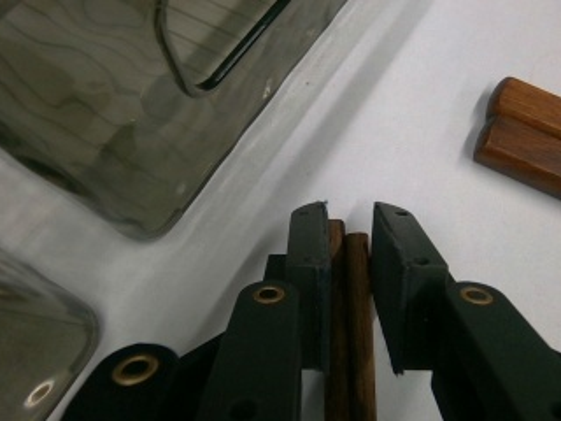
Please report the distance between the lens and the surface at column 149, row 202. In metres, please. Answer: 0.106 m
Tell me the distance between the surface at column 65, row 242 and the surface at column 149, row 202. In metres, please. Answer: 0.037 m
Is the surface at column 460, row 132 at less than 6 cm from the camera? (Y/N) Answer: N
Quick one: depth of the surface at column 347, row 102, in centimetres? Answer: 13.4 cm
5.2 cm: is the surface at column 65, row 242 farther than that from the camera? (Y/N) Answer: Y
